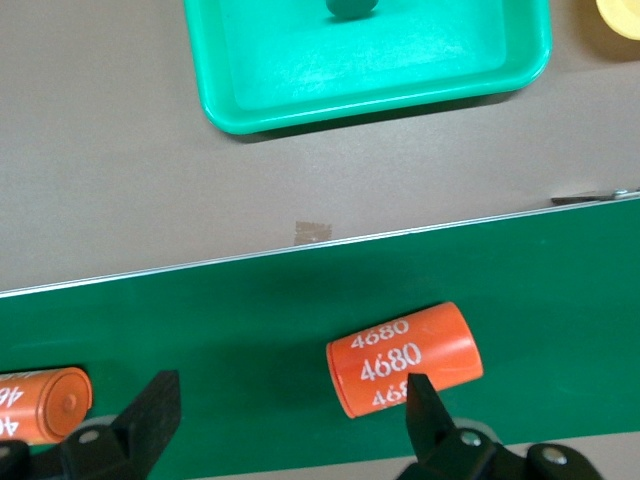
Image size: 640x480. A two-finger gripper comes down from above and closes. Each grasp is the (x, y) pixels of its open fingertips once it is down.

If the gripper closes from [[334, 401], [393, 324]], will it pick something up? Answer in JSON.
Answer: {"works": false, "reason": "slips"}

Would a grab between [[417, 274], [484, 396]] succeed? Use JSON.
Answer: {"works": true}

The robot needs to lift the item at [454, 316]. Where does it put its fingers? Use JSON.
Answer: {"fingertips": [[400, 289], [434, 402]]}

